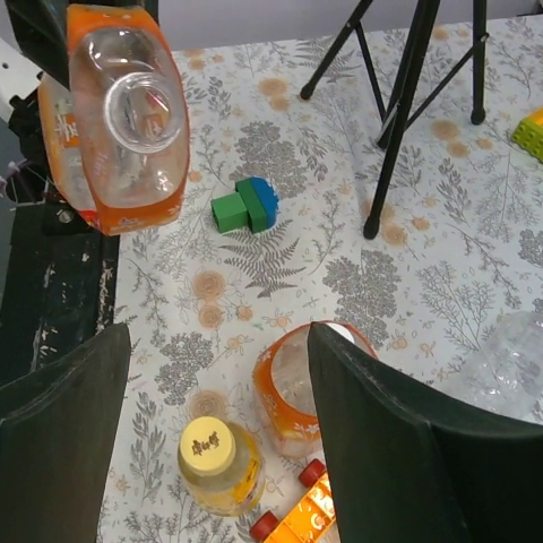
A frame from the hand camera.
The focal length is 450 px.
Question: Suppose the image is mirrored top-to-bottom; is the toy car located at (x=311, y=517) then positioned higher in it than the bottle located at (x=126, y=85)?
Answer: yes

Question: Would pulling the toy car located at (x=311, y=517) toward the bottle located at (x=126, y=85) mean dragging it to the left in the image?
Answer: yes

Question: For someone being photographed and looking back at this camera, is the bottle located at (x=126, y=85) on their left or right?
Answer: right

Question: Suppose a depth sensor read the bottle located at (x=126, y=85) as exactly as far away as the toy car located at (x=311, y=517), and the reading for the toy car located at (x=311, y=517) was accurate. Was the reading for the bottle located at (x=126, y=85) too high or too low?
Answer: too high

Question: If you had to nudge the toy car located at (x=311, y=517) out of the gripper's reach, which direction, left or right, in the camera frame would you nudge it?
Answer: right

